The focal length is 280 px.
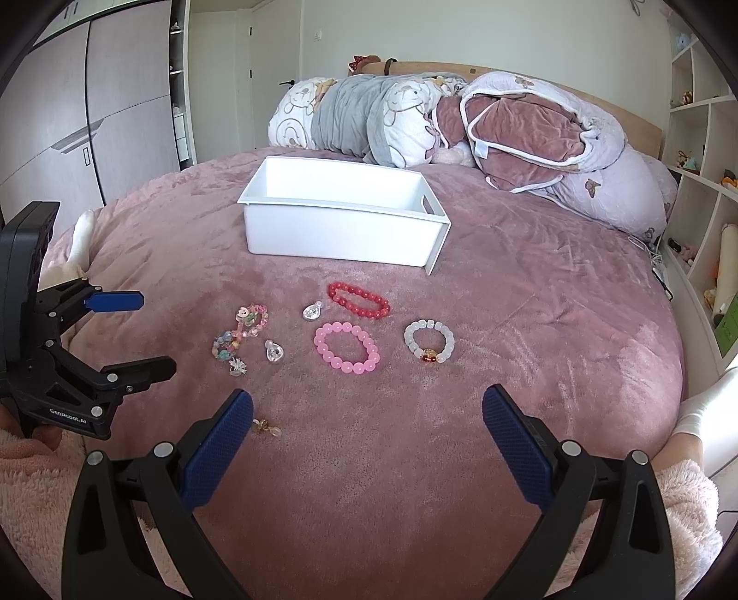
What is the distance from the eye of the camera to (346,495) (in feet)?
0.62

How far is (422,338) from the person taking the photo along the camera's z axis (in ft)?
1.07

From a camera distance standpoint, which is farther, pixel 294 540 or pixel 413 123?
pixel 413 123

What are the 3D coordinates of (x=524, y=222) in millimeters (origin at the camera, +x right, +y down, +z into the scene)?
(413, -223, 647)

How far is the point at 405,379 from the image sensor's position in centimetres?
28.0

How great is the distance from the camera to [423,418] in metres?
0.24

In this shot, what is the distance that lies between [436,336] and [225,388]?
0.793 feet

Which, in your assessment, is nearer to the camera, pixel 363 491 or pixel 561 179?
pixel 363 491

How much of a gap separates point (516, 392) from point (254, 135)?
3.27m

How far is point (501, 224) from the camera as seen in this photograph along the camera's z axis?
2.058ft

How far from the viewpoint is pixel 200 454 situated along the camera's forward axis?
2.45 inches

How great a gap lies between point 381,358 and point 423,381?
53 mm

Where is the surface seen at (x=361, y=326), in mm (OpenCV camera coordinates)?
(-8, 23, 340)

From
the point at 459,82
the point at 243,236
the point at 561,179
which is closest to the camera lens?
the point at 243,236

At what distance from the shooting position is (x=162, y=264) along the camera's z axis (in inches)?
13.57

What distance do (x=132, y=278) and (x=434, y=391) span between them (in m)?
0.48

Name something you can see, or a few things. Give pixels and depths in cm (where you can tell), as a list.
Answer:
- pink bead bracelet (347, 347)
- empty white box (342, 226): 37.8 cm
- multicoloured bead string (240, 331)
- white bead bracelet (428, 343)
- red bead bracelet (359, 300)
- gold charm (266, 428): 22.6 cm

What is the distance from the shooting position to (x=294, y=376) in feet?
0.90
